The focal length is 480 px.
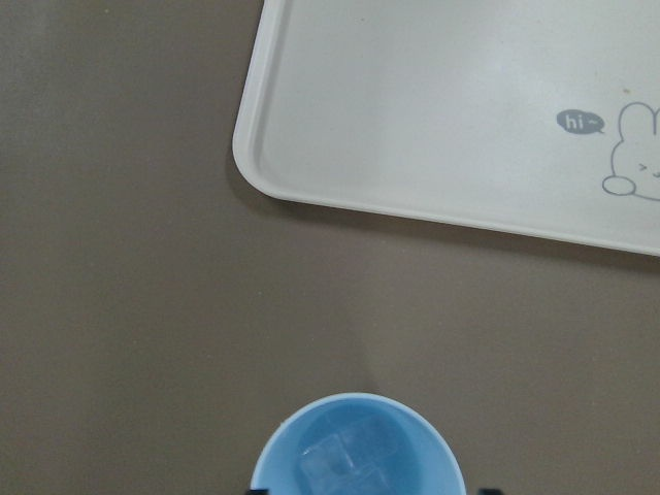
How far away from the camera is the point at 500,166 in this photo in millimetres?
280

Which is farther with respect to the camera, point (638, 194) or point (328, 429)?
point (638, 194)

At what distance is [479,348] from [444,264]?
0.159 ft

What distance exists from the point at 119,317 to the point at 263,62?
173 mm

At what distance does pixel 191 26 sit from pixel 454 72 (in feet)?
0.56

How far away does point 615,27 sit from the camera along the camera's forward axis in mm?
301

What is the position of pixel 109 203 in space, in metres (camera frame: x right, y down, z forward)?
(-0.130, -0.025, 0.279)

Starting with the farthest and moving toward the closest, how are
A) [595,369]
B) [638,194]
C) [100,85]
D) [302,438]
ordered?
[100,85]
[638,194]
[595,369]
[302,438]

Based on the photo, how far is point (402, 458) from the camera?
23.0 cm

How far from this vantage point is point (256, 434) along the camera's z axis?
24.8 cm

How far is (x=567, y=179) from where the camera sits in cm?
27.8

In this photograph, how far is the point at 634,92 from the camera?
29.0cm

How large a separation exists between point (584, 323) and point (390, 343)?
10.6 centimetres

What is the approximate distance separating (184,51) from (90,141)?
3.21 inches

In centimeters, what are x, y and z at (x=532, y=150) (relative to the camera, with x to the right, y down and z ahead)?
(11.9, -5.7, 28.2)

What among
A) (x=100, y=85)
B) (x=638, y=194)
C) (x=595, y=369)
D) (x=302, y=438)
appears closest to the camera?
(x=302, y=438)

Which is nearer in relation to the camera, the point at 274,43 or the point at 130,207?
the point at 130,207

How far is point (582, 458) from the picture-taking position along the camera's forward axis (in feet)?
0.80

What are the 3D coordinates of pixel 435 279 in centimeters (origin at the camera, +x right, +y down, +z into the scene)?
(5.8, 1.9, 26.6)

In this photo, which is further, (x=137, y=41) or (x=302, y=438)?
(x=137, y=41)

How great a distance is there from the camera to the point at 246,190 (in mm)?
280

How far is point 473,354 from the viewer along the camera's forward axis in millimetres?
256

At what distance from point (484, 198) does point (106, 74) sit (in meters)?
0.24
